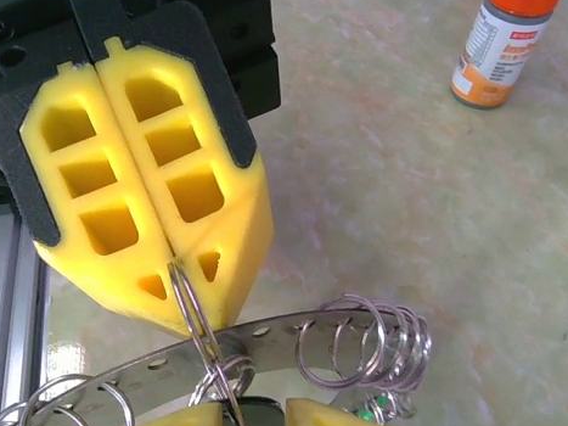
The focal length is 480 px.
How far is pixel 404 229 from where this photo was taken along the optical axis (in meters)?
0.36

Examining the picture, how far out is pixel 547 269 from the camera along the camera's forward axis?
348 mm

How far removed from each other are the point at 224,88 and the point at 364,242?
264 millimetres

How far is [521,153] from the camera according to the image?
0.42 metres

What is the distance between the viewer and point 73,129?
103 millimetres

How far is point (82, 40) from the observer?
10.6cm

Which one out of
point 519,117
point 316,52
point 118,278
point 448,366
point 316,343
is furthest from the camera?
point 316,52

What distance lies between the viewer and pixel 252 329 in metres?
0.11

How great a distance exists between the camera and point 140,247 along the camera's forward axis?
3.73 inches

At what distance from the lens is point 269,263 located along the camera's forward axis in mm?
337

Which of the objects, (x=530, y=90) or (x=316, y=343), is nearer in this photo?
(x=316, y=343)

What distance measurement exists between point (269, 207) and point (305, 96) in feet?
1.18

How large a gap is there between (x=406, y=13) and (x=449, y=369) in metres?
0.41

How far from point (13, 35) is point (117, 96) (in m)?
0.03

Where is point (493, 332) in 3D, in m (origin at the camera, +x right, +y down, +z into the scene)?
(0.135, 0.078, 0.314)

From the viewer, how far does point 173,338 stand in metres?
0.30

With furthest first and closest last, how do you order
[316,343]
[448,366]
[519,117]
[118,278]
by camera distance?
[519,117] → [448,366] → [316,343] → [118,278]

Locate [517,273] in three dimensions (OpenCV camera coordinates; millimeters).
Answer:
(164, 43, 345)

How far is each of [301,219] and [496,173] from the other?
17.0 cm

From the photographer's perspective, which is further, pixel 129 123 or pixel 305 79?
pixel 305 79

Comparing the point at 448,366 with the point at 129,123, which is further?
the point at 448,366

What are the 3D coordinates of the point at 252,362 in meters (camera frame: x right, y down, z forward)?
(-0.007, 0.035, 0.109)
